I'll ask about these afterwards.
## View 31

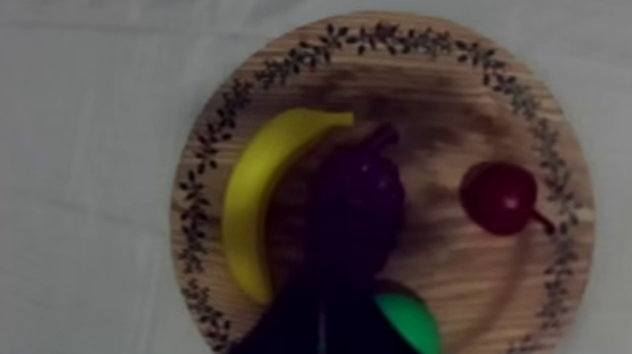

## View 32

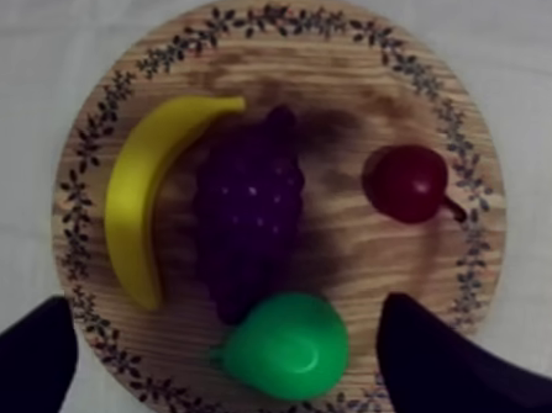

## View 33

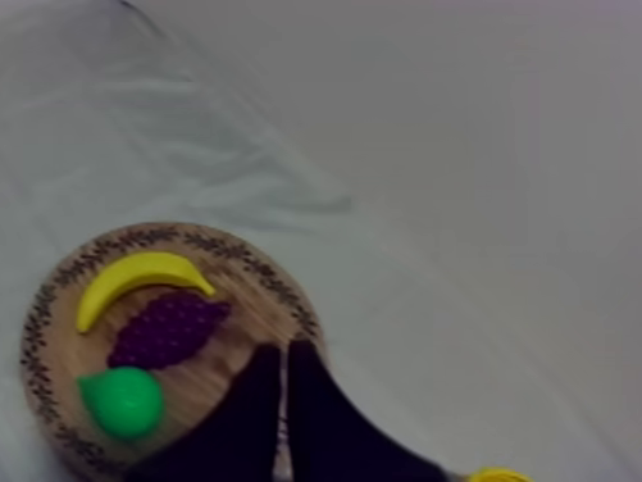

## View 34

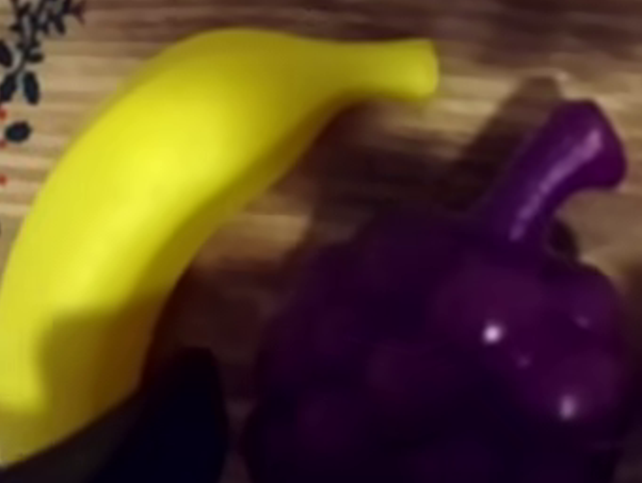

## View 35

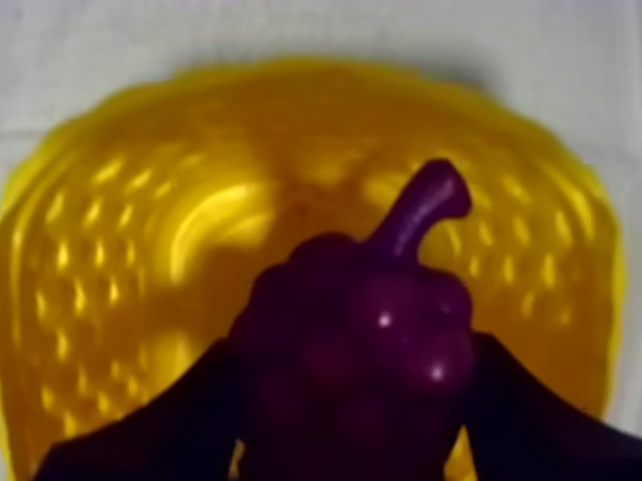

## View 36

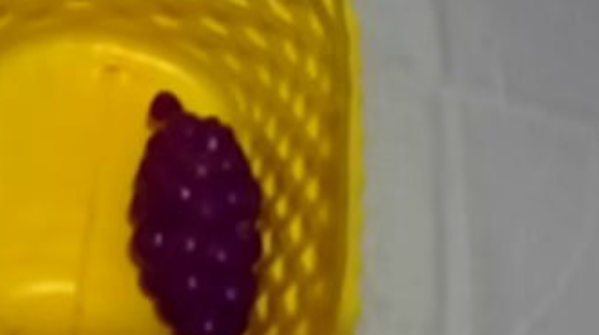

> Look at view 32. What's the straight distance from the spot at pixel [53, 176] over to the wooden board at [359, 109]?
Roughly 22.1 centimeters in a straight line.
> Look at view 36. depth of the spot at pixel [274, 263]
Depth: 28.9 centimeters.
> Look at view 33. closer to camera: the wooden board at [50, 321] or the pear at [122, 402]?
The pear, it seems.
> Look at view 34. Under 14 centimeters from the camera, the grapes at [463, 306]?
Yes.
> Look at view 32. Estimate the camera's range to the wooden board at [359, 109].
The camera is 30.9 centimeters from the wooden board at [359, 109].
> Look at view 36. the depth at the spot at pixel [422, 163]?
Somewhere near 38.7 centimeters.
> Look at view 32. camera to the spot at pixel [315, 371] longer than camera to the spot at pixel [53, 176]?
No.
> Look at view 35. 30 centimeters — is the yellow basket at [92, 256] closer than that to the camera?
Yes.
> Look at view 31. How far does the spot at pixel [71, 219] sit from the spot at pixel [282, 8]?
The distance is about 25.1 centimeters.
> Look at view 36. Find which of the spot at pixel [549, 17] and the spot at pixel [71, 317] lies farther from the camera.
The spot at pixel [549, 17], I'd say.
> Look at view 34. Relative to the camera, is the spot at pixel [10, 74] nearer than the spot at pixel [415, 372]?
No.
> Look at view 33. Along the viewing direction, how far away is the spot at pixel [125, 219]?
It's about 54.1 centimeters away.
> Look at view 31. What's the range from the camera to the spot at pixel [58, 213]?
About 41.7 centimeters.
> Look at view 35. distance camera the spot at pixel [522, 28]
The depth is 22.2 centimeters.
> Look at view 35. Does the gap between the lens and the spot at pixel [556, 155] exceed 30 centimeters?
No.
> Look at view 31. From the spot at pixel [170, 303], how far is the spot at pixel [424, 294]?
Roughly 19.5 centimeters in a straight line.
